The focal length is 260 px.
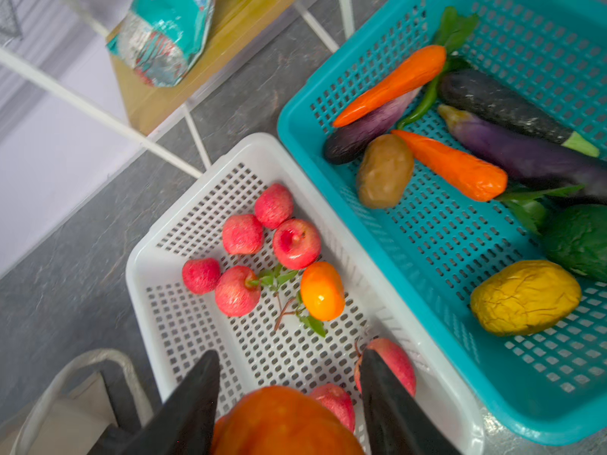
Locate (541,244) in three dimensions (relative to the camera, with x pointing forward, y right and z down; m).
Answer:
(0.282, 0.247, 0.016)

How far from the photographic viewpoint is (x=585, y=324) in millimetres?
231

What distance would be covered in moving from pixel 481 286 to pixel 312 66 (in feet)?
1.25

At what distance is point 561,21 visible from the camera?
23.4 cm

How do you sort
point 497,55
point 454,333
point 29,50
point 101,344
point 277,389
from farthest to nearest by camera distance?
point 101,344
point 29,50
point 497,55
point 454,333
point 277,389

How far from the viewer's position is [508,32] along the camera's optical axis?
27.0cm

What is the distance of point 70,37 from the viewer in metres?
0.36

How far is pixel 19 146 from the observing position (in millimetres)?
436

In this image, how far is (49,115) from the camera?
42.2 cm

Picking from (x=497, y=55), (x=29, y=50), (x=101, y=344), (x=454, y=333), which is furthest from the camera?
(x=101, y=344)

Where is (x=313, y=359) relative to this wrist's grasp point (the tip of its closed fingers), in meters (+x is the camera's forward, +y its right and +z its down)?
(0.238, 0.018, 0.110)

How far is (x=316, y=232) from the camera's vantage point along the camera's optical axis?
0.32 meters

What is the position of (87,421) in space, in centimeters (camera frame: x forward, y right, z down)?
(34.2, -29.9, 24.9)

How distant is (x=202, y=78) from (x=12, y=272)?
76.1 cm

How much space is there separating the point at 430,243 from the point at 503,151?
0.12 m

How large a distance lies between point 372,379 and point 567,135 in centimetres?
33.4

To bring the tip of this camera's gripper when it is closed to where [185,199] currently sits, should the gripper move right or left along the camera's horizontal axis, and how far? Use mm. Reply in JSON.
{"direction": "left", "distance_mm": 146}

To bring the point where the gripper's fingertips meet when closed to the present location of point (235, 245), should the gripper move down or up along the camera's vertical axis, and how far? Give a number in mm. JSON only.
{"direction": "up", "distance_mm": 26}

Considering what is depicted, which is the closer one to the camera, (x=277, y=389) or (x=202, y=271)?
(x=277, y=389)

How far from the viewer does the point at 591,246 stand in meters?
0.23

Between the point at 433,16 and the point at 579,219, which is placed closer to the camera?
the point at 579,219

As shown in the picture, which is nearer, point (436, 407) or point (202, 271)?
point (436, 407)

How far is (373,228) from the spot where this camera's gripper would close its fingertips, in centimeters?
20.2

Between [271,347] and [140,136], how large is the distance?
30.3 centimetres

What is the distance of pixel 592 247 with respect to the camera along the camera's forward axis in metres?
0.23

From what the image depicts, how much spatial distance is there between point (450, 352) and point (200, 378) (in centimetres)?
19.7

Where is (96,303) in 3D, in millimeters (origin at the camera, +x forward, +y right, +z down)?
(493, -416, 143)
